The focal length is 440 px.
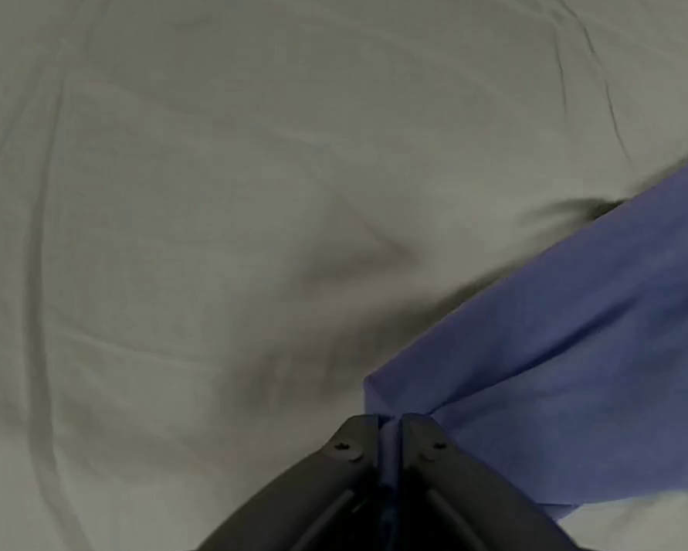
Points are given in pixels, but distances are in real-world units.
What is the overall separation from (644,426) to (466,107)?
18.4cm

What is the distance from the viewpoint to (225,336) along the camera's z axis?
0.170 metres

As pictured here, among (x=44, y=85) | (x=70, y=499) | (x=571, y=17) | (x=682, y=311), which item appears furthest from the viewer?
(x=571, y=17)

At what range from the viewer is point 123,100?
8.99 inches

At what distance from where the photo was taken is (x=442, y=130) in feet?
0.706

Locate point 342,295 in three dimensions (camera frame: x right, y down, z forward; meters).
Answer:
(-0.001, 0.008, 0.178)

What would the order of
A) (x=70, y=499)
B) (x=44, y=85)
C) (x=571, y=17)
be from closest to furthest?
(x=70, y=499) < (x=44, y=85) < (x=571, y=17)

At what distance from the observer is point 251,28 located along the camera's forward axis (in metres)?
0.255

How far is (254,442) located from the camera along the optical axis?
0.152 metres

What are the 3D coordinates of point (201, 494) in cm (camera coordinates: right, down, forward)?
(-5.2, 7.9, 14.3)

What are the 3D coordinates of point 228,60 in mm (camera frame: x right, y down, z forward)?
(-73, -129, 242)

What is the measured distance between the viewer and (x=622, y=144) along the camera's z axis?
0.214 meters

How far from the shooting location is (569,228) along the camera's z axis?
0.189 metres

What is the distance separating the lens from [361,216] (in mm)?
193

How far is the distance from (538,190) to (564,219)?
0.063 feet

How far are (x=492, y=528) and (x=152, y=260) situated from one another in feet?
0.554

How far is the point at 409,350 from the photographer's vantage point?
0.156 meters

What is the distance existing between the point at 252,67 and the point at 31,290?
0.173 meters

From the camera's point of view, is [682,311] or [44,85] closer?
[682,311]

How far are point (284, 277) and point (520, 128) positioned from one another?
148 millimetres

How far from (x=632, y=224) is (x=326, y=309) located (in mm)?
153

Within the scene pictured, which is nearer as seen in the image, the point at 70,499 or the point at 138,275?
the point at 70,499
